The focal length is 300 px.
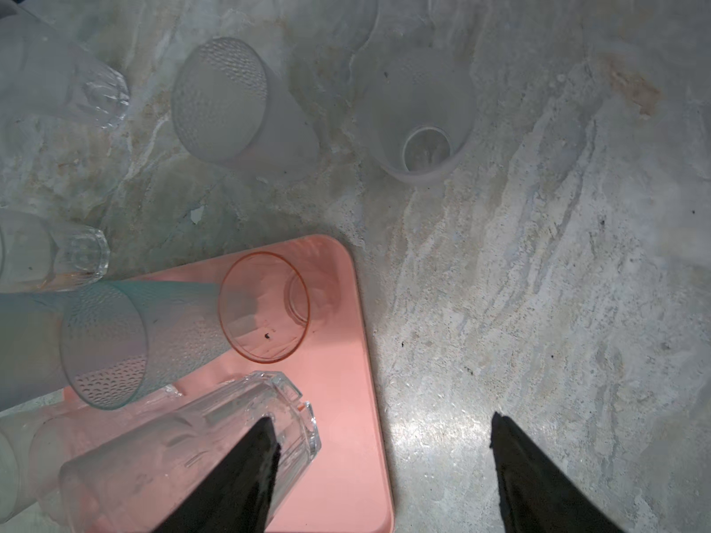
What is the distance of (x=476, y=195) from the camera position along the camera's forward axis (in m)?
0.247

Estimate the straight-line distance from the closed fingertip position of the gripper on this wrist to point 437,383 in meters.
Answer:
0.180

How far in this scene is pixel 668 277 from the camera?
0.206m

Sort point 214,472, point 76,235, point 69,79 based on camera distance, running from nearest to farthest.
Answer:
point 214,472
point 69,79
point 76,235

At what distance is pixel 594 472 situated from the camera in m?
0.220

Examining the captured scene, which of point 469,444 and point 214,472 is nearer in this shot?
point 214,472

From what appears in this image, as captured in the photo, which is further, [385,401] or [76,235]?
[76,235]

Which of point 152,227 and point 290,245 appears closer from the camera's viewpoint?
point 290,245

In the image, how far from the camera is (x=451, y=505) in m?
0.253

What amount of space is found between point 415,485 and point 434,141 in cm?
28.2

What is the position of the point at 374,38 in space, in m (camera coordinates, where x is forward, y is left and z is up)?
(0.274, -0.018, 0.197)

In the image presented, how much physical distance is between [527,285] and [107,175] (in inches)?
18.30

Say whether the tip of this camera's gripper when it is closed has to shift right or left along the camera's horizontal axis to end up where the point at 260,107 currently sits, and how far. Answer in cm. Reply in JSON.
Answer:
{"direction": "left", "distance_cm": 6.8}

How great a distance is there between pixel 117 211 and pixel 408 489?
0.417 metres

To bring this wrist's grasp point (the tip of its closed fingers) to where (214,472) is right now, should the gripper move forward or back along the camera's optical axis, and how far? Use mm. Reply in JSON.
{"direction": "back", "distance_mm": 21}

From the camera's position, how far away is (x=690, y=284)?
202 millimetres

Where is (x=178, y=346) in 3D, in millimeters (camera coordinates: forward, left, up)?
(223, 125, -53)

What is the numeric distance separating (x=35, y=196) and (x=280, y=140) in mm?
398

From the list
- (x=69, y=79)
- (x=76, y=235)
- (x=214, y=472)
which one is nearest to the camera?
(x=214, y=472)

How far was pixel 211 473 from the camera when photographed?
0.243 ft

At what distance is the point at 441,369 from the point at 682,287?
187 millimetres

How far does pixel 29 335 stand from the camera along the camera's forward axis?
226mm

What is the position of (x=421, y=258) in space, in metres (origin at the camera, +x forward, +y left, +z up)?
(0.261, -0.060, 0.007)

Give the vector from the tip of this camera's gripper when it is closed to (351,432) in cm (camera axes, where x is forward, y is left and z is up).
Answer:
(18.3, 1.0, -9.3)

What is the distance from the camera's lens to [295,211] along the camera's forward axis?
0.299 meters

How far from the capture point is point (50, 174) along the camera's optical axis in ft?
1.311

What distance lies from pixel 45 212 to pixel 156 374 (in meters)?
0.342
